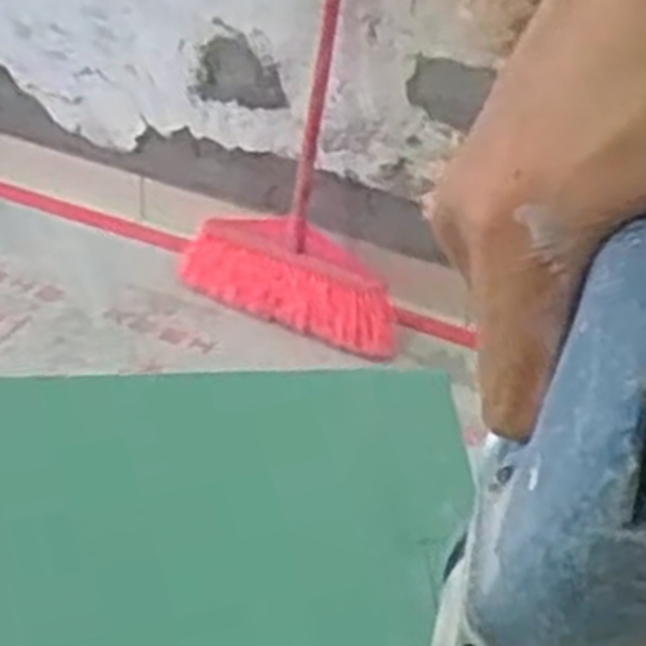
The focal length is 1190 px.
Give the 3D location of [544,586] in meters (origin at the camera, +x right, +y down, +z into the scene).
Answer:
(0.042, 0.050, 0.226)

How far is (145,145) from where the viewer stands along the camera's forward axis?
1.82 metres

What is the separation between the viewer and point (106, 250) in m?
1.83

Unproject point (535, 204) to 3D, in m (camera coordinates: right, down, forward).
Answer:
(0.046, -0.025, 0.252)

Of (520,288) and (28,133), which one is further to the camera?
(28,133)

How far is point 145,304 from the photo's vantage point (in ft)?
5.74

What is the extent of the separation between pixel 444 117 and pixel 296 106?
8.39 inches

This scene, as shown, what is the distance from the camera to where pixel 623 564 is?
213 mm

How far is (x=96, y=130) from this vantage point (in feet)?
6.00

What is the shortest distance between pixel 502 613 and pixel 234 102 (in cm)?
153.9

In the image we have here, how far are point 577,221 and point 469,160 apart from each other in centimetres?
3.4

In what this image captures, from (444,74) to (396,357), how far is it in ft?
1.33

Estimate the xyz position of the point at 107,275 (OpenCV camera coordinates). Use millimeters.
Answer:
(-318, -72, 1800)

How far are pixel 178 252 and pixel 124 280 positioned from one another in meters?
0.09

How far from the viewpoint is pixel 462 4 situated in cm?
146.9

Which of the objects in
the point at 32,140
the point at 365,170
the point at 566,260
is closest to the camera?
the point at 566,260

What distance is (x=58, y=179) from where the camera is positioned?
6.177ft

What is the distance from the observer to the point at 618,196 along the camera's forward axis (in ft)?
0.82

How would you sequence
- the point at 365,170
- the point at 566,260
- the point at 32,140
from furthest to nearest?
the point at 32,140 → the point at 365,170 → the point at 566,260

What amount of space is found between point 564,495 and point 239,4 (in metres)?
1.48

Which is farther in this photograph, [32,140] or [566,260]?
[32,140]

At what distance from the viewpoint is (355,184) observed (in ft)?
5.58
